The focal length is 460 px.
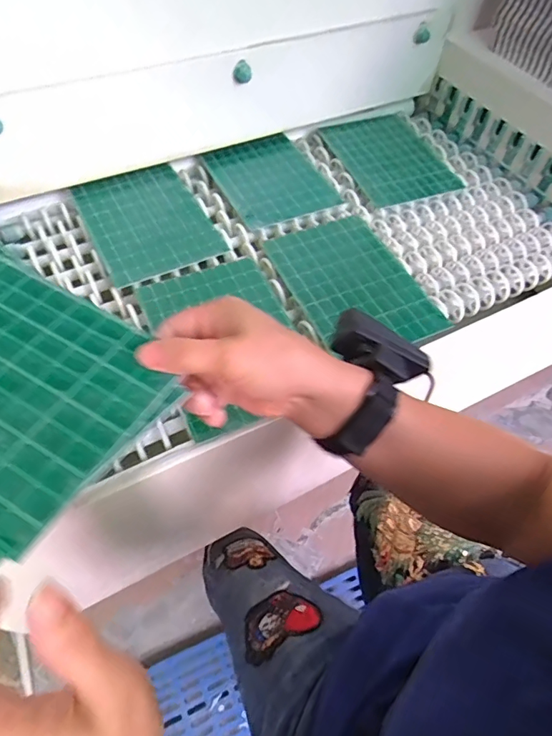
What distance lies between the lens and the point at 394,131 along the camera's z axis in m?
0.730

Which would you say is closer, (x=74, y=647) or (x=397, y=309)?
(x=74, y=647)

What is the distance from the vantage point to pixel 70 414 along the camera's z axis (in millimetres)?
262

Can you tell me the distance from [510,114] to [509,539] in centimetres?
65.6

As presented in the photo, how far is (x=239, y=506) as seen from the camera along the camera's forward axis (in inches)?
28.22

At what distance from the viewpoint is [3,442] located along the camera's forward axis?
0.250m

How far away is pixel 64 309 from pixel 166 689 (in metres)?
1.084

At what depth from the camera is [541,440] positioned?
5.038 feet

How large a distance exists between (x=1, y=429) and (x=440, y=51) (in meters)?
0.813

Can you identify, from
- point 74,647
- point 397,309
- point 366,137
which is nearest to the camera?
point 74,647

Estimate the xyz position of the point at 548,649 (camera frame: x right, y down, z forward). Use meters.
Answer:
(0.142, 0.147, 0.242)

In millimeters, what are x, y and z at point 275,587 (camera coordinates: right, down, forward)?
(0, 294, 621)

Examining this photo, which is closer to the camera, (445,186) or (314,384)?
(314,384)

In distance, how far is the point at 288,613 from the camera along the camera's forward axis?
0.576m

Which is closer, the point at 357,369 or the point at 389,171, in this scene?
the point at 357,369

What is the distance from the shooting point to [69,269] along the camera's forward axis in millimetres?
559

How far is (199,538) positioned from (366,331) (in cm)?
50.4

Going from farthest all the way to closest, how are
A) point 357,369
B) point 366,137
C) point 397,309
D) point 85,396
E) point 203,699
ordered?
point 203,699 → point 366,137 → point 397,309 → point 357,369 → point 85,396

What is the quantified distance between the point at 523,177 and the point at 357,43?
322mm

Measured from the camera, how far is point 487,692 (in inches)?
9.88

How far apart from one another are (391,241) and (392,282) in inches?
3.21

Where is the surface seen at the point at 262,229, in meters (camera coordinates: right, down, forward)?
(-0.018, -0.178, 0.594)

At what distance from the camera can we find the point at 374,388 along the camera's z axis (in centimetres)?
30.1
